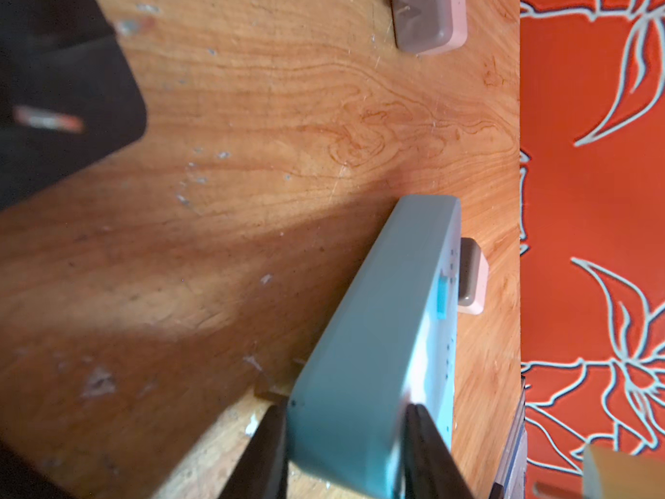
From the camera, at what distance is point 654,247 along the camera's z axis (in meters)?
0.44

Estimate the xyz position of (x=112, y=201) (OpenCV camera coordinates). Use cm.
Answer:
(-4.5, -0.9, 6.7)

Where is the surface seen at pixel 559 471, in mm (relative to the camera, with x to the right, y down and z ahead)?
(415, 378, 595)

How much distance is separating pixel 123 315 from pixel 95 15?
5.5 centimetres

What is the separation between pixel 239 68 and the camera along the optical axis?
8.6cm

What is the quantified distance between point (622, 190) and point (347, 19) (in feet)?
1.71

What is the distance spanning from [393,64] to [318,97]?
5.7 cm

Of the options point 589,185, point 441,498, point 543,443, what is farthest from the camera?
point 543,443

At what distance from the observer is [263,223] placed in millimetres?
97

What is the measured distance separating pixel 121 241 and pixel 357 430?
64mm

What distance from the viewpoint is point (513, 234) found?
1.329 ft

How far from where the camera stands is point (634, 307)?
0.47 metres

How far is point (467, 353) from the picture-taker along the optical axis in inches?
10.59

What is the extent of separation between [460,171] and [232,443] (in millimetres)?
213

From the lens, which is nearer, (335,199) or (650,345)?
(335,199)

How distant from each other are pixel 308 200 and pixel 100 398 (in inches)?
2.84

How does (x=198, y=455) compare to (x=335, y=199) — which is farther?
(x=335, y=199)

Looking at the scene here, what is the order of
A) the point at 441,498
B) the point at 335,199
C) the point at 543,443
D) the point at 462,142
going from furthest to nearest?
the point at 543,443
the point at 462,142
the point at 335,199
the point at 441,498

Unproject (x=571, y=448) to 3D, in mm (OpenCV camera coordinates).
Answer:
(422, 326, 572)

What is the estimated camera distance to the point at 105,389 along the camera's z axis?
0.227 ft

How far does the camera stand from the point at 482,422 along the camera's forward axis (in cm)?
31.8

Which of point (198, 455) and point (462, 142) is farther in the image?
point (462, 142)

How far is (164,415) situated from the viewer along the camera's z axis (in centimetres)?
7.9
